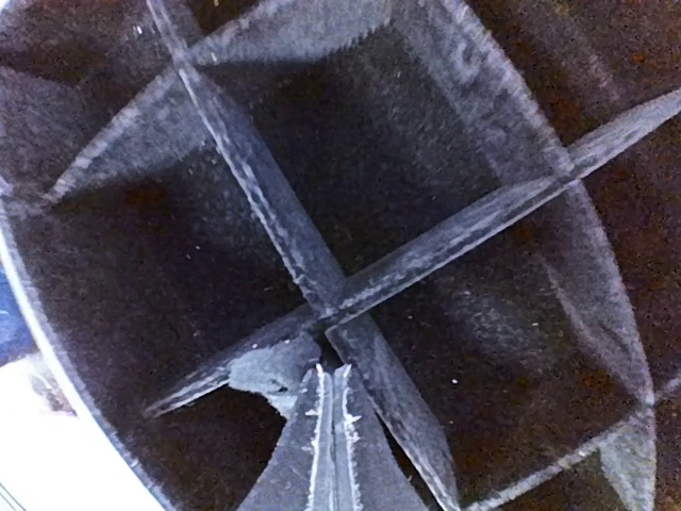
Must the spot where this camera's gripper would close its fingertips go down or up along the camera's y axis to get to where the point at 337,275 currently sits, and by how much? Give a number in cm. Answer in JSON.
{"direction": "up", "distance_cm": 2.3}

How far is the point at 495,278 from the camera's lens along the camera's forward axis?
5.39 inches

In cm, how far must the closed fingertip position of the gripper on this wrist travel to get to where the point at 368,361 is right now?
2.6

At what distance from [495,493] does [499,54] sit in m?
0.134

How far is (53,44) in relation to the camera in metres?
0.113

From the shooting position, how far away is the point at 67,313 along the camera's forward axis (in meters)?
0.099

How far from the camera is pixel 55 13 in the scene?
0.327ft

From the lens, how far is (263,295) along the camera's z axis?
0.501 feet

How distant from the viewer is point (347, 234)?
0.471ft

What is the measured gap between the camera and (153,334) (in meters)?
0.133

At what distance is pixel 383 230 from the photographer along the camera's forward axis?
0.141 meters

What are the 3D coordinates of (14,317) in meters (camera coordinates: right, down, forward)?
(-0.192, 0.037, 0.162)

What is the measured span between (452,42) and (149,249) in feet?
0.491

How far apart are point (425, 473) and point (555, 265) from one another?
0.088m

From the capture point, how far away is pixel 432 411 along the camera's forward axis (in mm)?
147

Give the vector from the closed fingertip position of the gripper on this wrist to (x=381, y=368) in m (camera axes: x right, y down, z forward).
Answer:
(0.015, 0.006, 0.032)

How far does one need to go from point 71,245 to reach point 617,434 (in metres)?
0.205

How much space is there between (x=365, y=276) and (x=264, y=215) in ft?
0.137

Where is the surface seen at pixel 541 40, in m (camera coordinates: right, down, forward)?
(0.091, -0.093, 0.120)

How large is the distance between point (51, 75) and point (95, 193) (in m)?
0.083

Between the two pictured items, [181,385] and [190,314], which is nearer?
[181,385]

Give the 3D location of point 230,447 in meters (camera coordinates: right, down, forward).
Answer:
(-0.041, 0.080, 0.134)

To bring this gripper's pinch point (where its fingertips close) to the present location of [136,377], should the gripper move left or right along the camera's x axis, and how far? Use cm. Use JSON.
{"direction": "left", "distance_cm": 7.0}

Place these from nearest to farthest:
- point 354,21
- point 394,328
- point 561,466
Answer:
point 561,466, point 354,21, point 394,328

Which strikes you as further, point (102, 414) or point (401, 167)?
point (401, 167)

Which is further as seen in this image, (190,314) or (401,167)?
(190,314)

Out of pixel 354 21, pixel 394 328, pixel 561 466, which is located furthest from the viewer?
pixel 394 328
